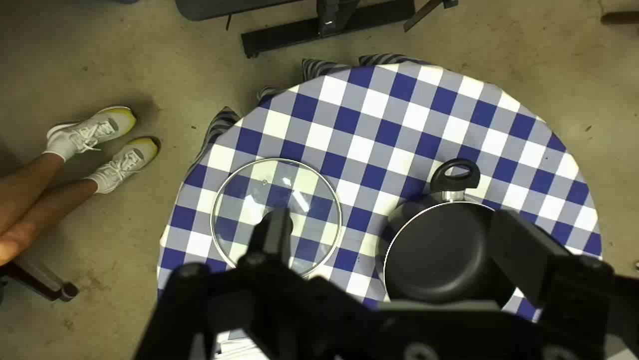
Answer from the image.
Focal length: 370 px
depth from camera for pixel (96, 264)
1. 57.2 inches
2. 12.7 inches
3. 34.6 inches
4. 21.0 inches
1.
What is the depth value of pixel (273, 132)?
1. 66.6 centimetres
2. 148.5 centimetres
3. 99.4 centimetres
1.
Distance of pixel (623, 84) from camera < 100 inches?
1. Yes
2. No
1.
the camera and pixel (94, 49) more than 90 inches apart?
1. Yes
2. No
2.
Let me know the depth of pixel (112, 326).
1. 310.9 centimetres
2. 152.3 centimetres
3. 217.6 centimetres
2.
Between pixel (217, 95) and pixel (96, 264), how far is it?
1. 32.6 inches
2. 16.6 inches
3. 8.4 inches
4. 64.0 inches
1.
